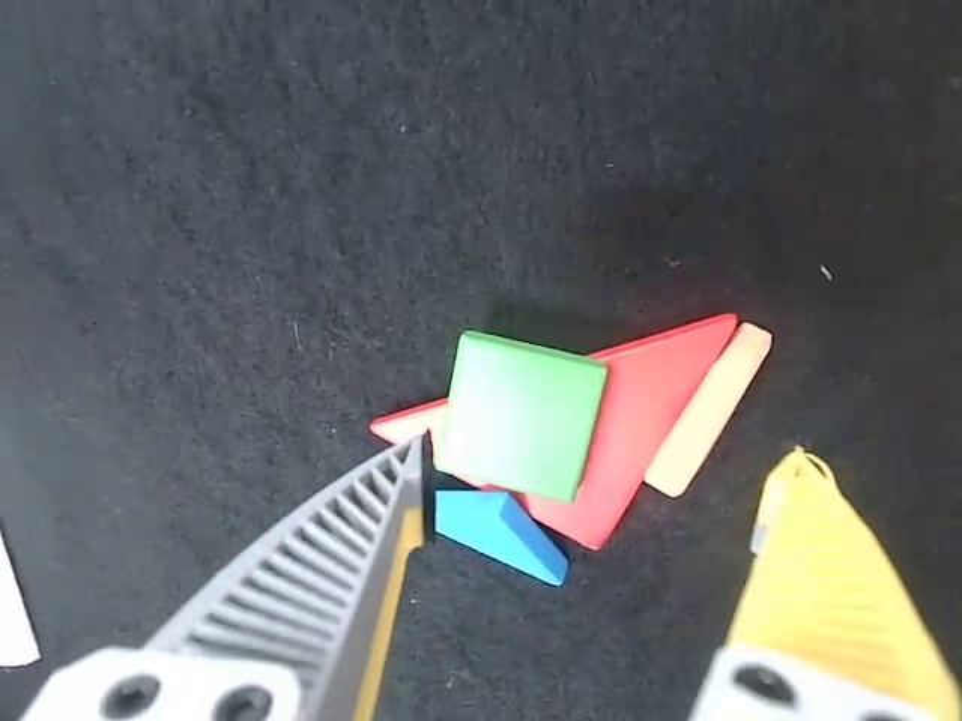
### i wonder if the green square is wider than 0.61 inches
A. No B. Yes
B

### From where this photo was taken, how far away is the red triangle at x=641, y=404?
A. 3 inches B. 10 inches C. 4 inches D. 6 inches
D

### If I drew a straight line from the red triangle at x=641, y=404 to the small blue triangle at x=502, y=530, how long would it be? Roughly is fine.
2 inches

